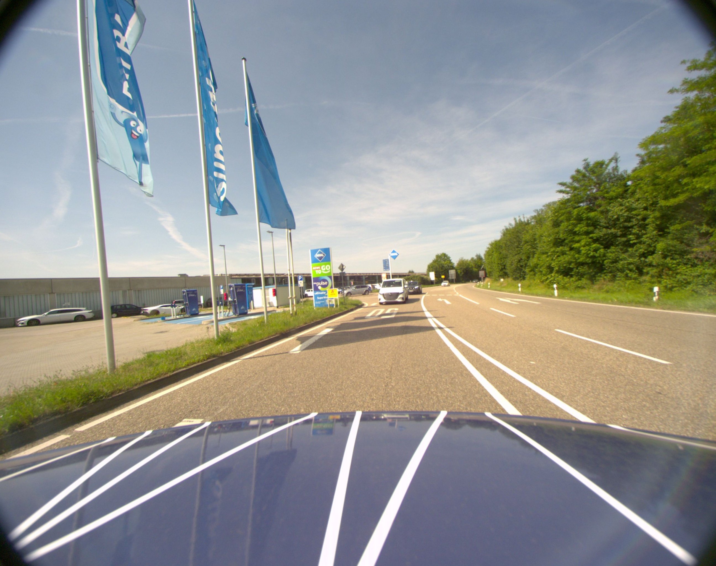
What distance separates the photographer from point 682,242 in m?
13.4

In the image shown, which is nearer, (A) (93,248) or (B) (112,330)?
(A) (93,248)

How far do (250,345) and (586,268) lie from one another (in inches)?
969

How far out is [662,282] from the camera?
14.6 metres

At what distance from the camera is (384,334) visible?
8.08m

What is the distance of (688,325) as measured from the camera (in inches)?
315

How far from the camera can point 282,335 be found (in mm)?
7763

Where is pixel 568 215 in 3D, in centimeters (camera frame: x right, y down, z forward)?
(1703, -568, 2044)

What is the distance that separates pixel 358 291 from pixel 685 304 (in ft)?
108

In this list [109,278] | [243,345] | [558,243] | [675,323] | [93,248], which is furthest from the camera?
[109,278]

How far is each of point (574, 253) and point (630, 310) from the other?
437 inches

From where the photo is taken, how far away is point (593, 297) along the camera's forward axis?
16358 millimetres

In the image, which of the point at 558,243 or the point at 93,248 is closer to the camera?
the point at 93,248

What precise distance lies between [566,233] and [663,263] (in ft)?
28.5

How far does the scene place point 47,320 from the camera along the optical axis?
23.8 m

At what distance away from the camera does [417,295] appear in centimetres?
2723

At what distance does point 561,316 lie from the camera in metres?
10.8

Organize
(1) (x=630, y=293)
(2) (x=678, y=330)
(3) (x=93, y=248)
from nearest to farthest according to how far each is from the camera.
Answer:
(3) (x=93, y=248), (2) (x=678, y=330), (1) (x=630, y=293)

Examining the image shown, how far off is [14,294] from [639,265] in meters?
51.6

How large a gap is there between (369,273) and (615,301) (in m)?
65.4

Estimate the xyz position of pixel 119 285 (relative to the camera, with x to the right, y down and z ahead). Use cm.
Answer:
(-2870, 2, 3004)

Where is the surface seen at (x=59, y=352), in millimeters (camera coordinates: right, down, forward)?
(-12203, 2710, 10234)

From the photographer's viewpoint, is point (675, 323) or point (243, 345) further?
point (675, 323)
